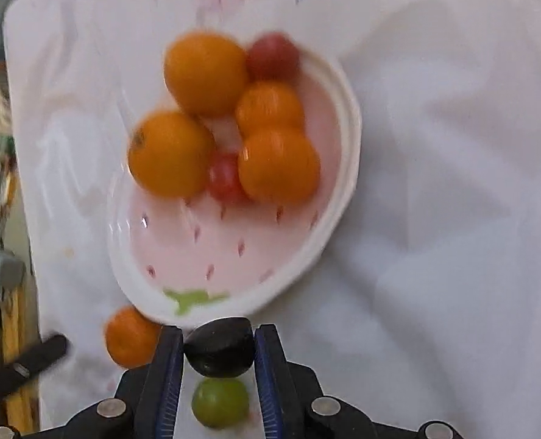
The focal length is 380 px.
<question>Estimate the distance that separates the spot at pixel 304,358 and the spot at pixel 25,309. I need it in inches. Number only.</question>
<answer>57.1</answer>
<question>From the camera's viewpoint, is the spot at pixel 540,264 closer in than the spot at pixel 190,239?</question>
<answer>Yes</answer>
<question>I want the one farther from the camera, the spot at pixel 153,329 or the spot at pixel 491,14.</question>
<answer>spot at pixel 153,329</answer>
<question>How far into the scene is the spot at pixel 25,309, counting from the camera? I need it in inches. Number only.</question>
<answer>47.8</answer>
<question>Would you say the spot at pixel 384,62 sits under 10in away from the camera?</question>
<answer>Yes</answer>
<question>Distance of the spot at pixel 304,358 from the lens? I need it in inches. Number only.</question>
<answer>7.0</answer>
